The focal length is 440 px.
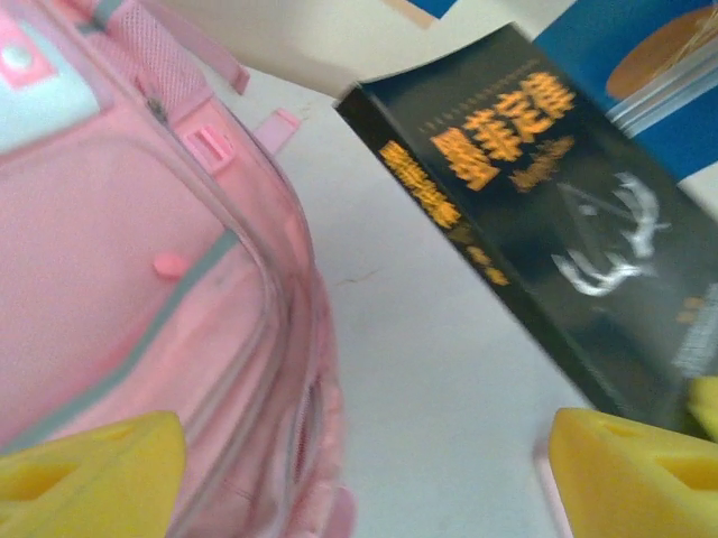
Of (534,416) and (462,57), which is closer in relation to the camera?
(462,57)

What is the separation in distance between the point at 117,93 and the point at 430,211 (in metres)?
0.212

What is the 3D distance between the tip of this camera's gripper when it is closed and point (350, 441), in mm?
251

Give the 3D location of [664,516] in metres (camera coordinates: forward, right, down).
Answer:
(0.060, 0.042, 0.034)

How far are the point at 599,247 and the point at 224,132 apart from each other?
249 mm

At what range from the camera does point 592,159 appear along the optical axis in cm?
22.2

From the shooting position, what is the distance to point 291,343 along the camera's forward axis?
0.900 ft

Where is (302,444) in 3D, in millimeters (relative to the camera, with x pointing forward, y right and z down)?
(243, -32, 98)

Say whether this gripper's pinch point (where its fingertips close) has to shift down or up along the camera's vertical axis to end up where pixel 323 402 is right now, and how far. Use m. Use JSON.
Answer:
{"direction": "down", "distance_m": 0.046}

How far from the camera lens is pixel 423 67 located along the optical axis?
19.5 centimetres

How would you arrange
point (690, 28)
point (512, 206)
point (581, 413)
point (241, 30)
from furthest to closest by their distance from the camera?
point (690, 28) > point (241, 30) > point (512, 206) > point (581, 413)

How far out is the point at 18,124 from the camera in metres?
0.220

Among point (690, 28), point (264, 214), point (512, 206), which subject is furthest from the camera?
point (690, 28)

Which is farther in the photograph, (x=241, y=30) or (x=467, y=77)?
(x=241, y=30)

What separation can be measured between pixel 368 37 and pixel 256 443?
39.9 centimetres

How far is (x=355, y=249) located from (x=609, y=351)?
0.264 m

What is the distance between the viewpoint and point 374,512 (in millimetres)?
312

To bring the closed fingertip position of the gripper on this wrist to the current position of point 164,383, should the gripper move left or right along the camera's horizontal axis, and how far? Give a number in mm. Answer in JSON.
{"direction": "left", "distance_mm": 95}

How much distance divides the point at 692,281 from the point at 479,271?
0.391 ft

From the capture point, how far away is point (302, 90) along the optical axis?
462 millimetres

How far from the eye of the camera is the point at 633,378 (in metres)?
0.175

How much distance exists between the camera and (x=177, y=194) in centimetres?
25.4

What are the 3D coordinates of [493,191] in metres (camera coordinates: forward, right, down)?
(0.182, 0.055, -0.031)

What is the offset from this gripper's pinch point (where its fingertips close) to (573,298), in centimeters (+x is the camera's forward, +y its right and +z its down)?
(8.5, 8.5, -2.2)

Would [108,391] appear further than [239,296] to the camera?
No

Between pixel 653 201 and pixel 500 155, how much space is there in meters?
0.098

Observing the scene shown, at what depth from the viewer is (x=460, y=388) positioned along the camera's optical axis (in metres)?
0.418
